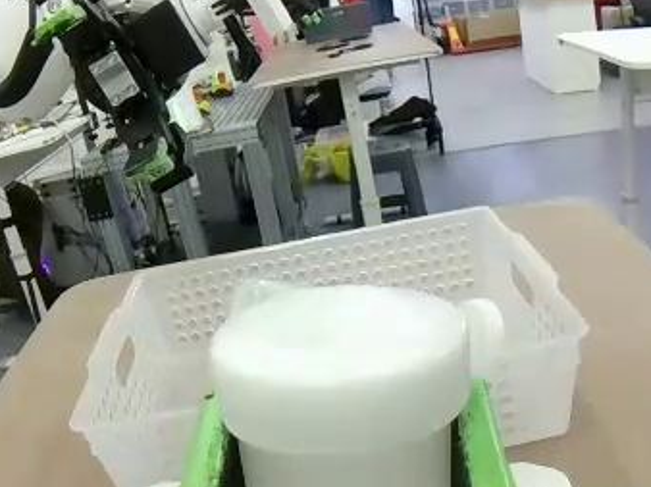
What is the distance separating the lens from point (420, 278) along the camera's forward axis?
21.34 inches

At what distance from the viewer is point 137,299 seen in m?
0.514

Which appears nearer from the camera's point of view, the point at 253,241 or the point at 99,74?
the point at 99,74

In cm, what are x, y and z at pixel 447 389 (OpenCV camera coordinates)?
(2.3, 2.7, 12.6)

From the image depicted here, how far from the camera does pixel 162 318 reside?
543 millimetres

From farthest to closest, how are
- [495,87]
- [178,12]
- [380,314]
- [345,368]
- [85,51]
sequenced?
[495,87] → [178,12] → [85,51] → [380,314] → [345,368]

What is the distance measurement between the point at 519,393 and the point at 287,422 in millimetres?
272

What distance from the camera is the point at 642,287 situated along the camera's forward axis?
0.524 m

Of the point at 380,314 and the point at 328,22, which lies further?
the point at 328,22

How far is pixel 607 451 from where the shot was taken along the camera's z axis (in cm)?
36.1

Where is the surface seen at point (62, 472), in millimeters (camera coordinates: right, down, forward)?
(-180, 155, 435)

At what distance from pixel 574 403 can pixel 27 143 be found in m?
2.095

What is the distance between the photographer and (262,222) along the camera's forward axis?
8.477 feet

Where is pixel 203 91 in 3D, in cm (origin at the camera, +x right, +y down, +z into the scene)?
(-48.3, -60.3, 269.0)

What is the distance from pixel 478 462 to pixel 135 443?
0.281 metres

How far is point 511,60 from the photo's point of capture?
6562 millimetres

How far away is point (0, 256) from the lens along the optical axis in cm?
258.0

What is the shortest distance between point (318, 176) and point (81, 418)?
356.8cm

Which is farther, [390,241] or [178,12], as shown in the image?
[390,241]

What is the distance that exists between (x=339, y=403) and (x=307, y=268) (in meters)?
0.417

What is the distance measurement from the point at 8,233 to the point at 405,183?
1527 mm

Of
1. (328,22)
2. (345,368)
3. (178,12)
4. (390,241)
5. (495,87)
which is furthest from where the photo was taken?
(495,87)

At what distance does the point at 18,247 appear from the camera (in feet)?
7.481
